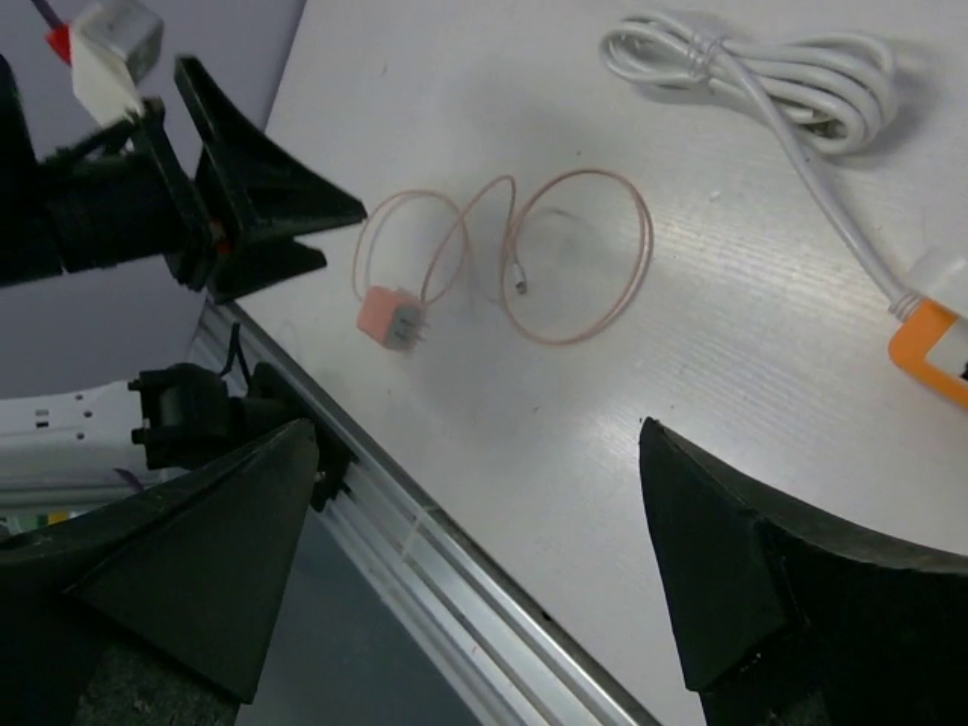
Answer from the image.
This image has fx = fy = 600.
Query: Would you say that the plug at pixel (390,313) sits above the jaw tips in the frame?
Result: Yes.
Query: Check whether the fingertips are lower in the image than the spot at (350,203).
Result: Yes.
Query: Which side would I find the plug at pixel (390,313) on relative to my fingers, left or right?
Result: Should be left.
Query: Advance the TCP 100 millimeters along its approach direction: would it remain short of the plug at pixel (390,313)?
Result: Yes.
